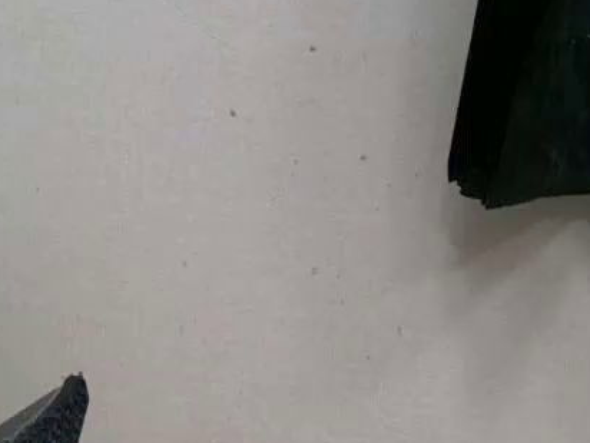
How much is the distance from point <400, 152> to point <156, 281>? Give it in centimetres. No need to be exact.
22
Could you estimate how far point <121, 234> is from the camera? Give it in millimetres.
581
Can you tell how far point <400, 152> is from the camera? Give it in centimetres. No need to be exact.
56
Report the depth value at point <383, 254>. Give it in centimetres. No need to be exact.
58
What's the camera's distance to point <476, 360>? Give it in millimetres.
599
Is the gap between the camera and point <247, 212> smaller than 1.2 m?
yes
